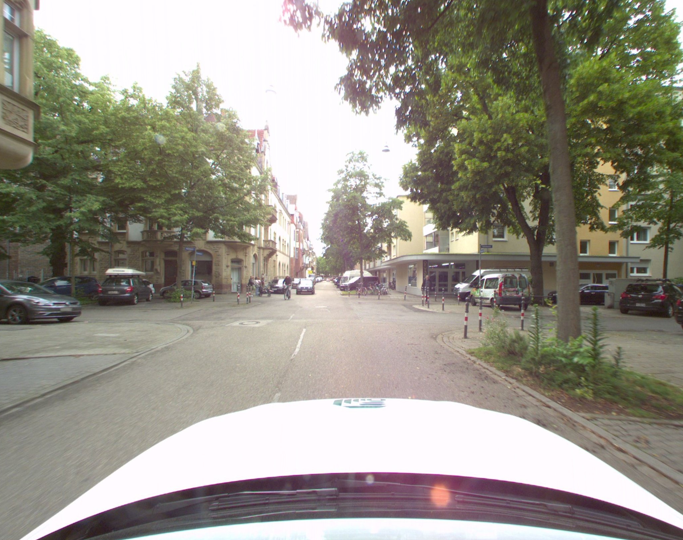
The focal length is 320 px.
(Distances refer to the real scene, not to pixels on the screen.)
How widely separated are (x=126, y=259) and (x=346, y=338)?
2918 cm

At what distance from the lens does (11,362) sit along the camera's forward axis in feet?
19.2

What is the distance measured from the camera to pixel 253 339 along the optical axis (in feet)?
26.3

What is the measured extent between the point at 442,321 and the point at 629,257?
77.8 ft

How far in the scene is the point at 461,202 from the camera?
1579 cm

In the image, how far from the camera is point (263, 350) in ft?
22.0

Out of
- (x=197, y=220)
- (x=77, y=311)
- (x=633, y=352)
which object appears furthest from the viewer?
(x=197, y=220)

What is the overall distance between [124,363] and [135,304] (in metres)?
13.6

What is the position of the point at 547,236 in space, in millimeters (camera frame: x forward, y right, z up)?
(21309, 13941, 2223)

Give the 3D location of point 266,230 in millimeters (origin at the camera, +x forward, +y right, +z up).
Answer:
(36656, -8285, 4389)

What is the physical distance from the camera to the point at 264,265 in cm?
3589

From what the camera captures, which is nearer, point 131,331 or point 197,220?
point 131,331

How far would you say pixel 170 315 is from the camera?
13.3 metres

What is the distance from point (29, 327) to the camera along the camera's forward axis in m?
9.65

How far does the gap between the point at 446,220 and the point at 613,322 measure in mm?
8461

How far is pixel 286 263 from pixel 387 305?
3938 centimetres

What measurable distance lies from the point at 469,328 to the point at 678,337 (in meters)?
5.45

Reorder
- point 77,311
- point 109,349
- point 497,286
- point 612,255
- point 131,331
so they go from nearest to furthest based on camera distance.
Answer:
point 109,349, point 131,331, point 77,311, point 497,286, point 612,255

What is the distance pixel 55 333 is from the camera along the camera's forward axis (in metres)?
8.50

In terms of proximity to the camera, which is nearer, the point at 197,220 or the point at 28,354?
the point at 28,354

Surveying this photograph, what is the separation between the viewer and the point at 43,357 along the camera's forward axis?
6214 mm

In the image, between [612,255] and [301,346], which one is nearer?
[301,346]

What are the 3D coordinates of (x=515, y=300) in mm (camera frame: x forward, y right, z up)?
(14782, 8180, -1387)
